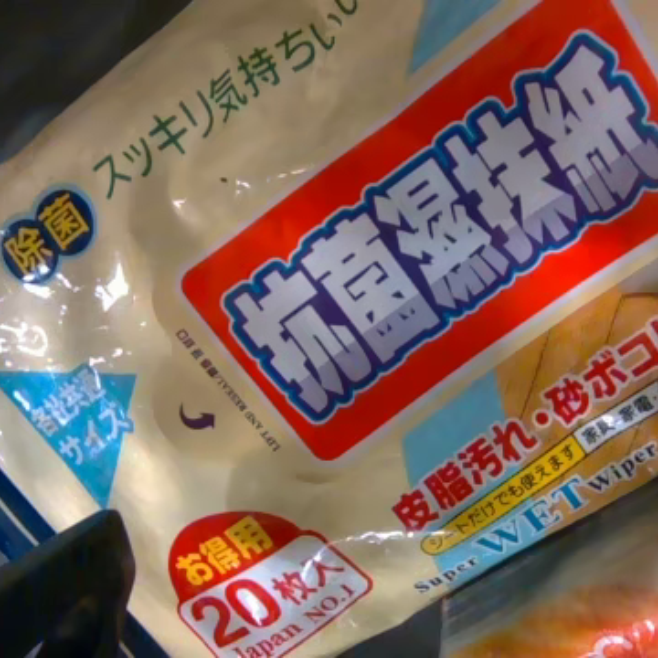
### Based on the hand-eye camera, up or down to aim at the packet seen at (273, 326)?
up

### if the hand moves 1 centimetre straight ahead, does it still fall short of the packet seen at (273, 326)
Yes

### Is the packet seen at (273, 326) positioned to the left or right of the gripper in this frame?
left

